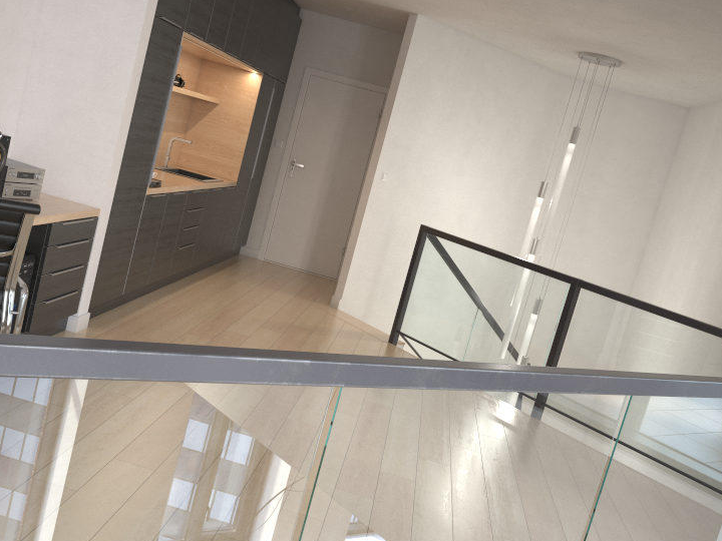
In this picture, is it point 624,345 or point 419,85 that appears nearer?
point 624,345

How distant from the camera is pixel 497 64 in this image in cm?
851

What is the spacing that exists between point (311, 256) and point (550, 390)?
7680mm

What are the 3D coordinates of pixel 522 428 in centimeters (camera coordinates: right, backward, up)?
(38, -209, -37)

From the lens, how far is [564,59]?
26.6ft

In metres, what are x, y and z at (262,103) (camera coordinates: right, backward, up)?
(-0.95, -8.58, 1.61)

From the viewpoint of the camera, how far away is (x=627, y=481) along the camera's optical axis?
2.47 meters

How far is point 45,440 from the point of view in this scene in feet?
4.38

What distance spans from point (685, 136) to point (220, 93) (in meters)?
4.63

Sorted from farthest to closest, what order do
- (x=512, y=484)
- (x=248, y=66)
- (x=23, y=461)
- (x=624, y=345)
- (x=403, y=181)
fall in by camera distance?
1. (x=403, y=181)
2. (x=248, y=66)
3. (x=624, y=345)
4. (x=512, y=484)
5. (x=23, y=461)

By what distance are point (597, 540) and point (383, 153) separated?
5766 millimetres

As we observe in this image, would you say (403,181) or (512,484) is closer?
(512,484)

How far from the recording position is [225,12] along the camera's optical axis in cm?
650

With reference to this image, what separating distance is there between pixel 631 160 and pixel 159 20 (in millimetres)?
5687

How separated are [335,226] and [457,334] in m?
3.18

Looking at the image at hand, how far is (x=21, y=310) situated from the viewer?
3315 mm

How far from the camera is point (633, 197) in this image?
931 cm

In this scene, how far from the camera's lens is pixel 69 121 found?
16.6 ft

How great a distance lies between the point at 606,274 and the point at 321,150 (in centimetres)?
329

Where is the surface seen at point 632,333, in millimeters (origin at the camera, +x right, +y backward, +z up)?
(1718, -5670, -398)

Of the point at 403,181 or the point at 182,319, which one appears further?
the point at 403,181

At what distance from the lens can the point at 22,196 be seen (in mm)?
4680

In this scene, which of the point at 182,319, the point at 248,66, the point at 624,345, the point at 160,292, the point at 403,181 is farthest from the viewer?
the point at 403,181
